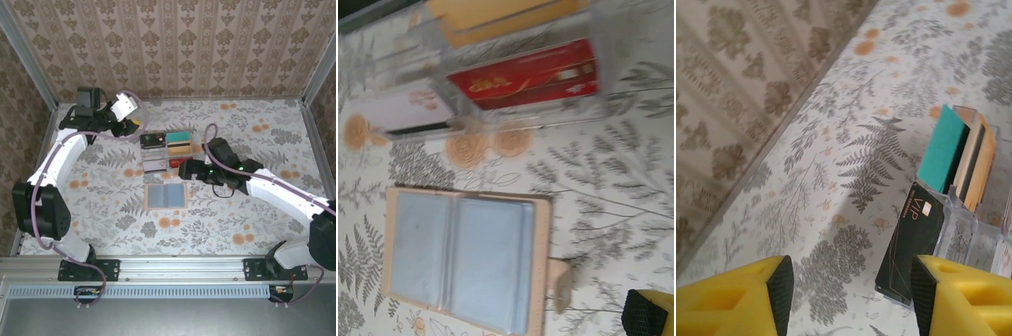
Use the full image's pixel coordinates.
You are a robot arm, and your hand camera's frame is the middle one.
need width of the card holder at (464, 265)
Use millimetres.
102 millimetres
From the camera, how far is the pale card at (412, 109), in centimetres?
24.4 centimetres
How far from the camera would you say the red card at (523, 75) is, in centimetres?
19.2 centimetres
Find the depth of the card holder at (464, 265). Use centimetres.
24.6 centimetres
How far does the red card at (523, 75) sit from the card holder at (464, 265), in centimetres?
14.8 centimetres
